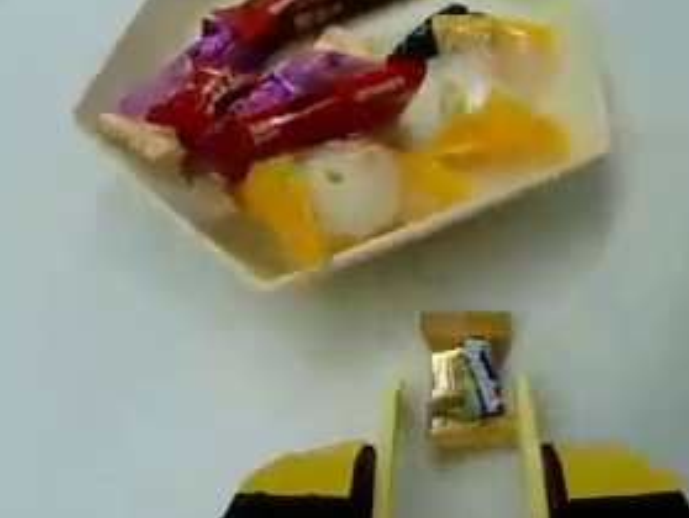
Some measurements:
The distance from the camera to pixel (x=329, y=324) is 16.6 centimetres.
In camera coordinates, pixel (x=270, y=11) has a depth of 20.6 centimetres.
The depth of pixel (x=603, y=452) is 9.3 centimetres.
